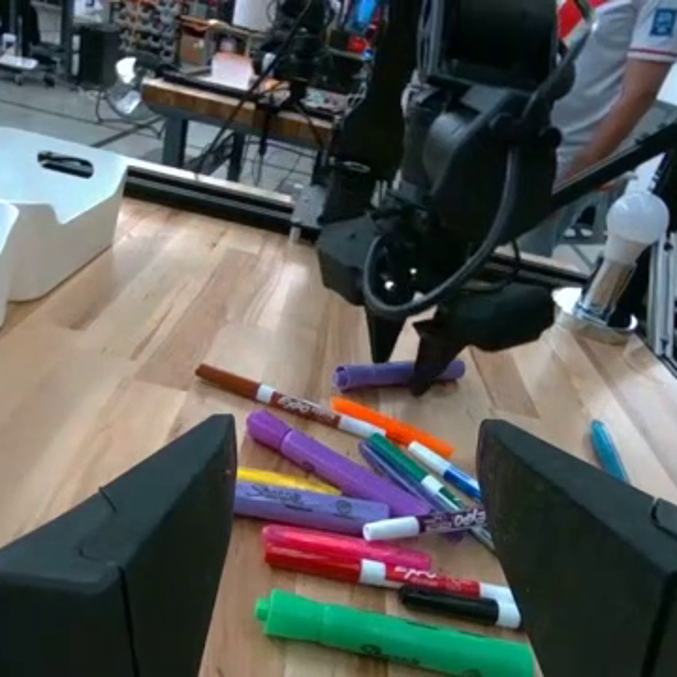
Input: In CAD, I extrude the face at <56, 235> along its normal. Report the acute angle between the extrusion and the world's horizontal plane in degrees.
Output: 4 deg
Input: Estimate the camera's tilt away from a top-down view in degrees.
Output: 63 deg
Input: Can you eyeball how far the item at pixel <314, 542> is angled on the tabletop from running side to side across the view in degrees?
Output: 3 deg
